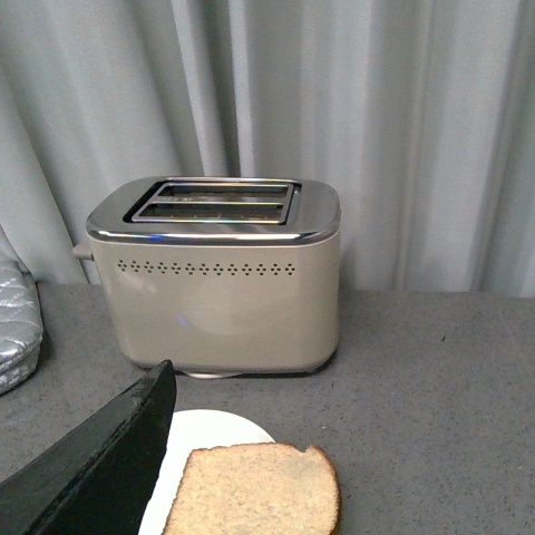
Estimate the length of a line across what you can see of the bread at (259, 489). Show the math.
Actual span ~ 13.3 cm
Endpoints: (178, 489), (338, 489)
Apparent span = 338 - 178 = 160 px
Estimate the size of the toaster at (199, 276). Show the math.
Actual span ~ 23.6 cm
Endpoints: (100, 276), (338, 276)
Apparent span = 338 - 100 = 238 px
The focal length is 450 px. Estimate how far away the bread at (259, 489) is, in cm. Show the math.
Depth = focal length * actual span / apparent span = 450 * 13.3 / 160 = 37.4 cm
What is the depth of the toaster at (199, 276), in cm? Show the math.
Depth = focal length * actual span / apparent span = 450 * 23.6 / 238 = 44.6 cm
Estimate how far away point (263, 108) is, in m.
0.564
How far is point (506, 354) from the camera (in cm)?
52.9
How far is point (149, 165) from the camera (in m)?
0.572
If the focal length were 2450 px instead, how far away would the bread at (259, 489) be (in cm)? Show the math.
Depth = focal length * actual span / apparent span = 2450 * 13.3 / 160 = 203.7 cm
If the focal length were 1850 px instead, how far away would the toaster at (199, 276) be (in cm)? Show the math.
Depth = focal length * actual span / apparent span = 1850 * 23.6 / 238 = 183.4 cm
